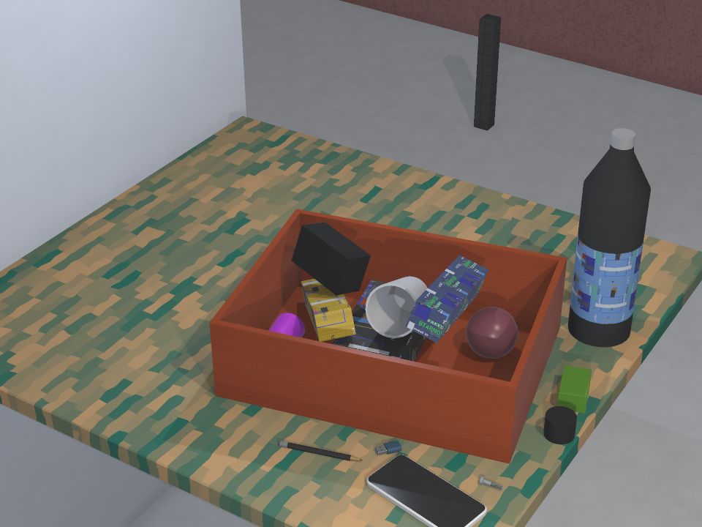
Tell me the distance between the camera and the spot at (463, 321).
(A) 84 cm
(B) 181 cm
(B)
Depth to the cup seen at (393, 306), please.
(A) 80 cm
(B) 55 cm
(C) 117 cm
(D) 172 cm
(D)
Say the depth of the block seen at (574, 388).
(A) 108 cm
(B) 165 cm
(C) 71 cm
(B)
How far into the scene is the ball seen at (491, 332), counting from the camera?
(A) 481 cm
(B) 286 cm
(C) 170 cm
(C)
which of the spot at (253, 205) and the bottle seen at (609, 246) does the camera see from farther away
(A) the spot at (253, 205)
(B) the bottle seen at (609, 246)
(A)
